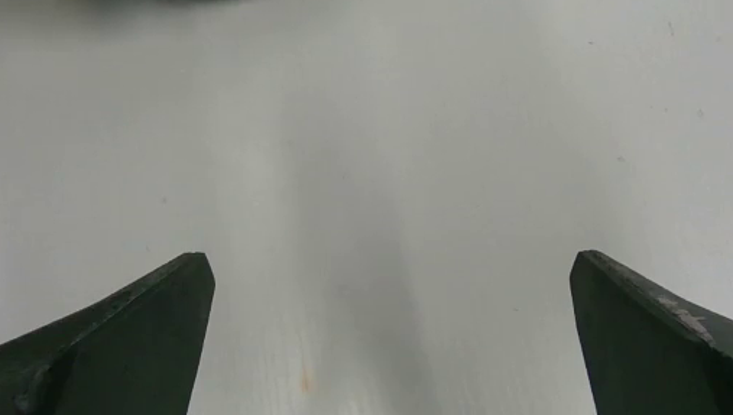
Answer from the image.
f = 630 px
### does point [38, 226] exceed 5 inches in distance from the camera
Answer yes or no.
Yes.

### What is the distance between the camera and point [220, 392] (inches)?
About 10.3 inches.

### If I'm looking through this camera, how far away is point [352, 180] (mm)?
About 278 millimeters.

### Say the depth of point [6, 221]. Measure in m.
About 0.287 meters.

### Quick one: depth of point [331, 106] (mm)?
About 287 millimeters.

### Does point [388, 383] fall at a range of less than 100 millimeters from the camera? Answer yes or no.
No.

